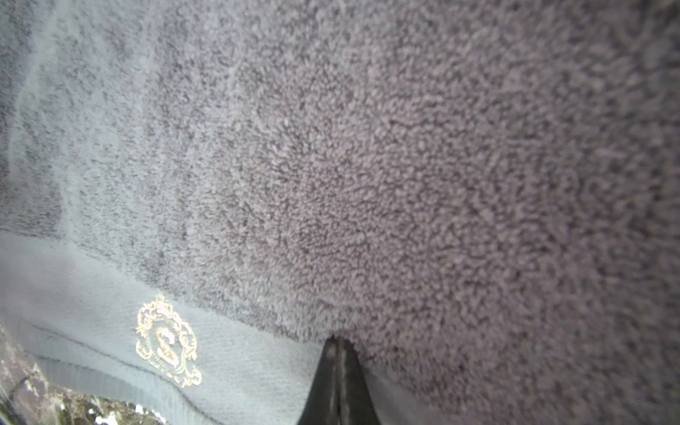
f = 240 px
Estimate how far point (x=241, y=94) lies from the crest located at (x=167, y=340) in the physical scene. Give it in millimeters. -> 131 millimeters
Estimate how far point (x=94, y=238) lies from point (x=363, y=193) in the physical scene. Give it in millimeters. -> 161 millimeters
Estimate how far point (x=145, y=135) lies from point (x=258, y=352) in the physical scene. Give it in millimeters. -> 103 millimeters
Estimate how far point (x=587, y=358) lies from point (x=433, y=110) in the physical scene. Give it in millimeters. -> 75 millimeters
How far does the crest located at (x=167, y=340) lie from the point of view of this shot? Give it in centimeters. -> 13.2 centimeters
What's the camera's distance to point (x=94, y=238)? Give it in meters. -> 0.137 meters
